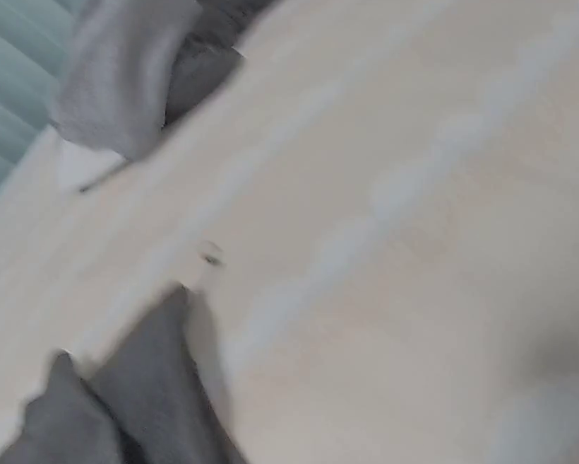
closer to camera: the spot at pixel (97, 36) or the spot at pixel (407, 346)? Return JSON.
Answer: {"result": "spot at pixel (407, 346)"}
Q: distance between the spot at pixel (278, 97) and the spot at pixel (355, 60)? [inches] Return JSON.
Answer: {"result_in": 1.8}
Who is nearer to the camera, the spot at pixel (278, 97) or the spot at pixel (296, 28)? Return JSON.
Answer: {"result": "spot at pixel (278, 97)"}
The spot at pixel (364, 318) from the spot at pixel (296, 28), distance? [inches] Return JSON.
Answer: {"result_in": 9.2}
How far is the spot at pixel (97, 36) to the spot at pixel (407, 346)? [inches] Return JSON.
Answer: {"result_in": 10.4}
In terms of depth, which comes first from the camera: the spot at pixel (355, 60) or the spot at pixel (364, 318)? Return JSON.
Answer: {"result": "spot at pixel (364, 318)"}
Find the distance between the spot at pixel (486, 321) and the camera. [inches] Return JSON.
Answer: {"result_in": 3.4}
